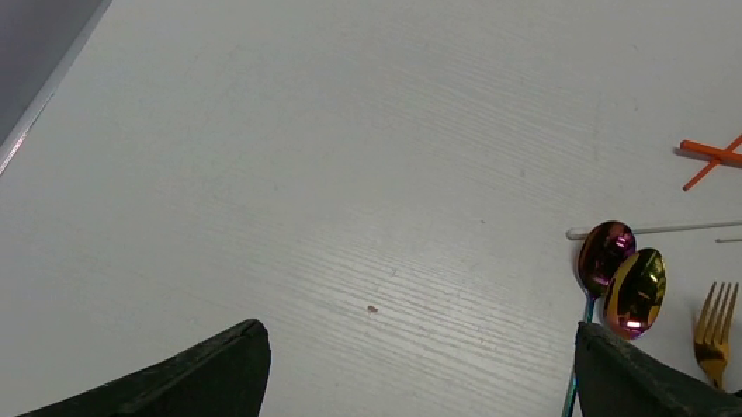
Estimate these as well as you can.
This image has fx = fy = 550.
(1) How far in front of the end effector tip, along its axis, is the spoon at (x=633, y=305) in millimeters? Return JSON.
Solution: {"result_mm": 142}
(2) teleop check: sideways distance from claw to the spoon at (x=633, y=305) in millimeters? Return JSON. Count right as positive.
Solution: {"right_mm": 138}
